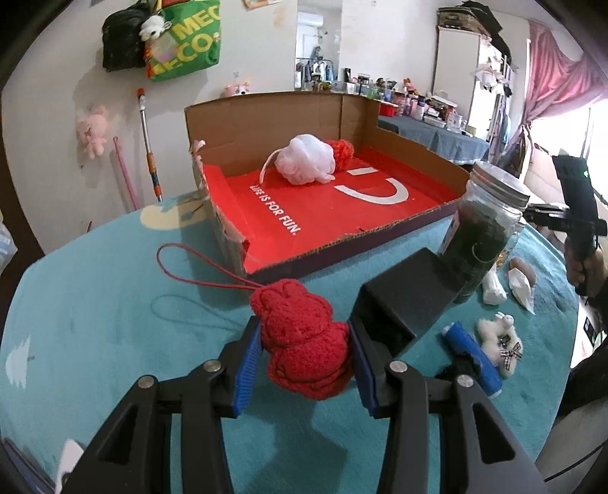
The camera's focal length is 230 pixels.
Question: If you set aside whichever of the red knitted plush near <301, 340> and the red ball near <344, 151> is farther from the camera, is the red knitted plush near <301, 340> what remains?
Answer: Yes

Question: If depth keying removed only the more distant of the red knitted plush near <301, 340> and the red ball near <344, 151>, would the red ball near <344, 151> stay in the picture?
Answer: No

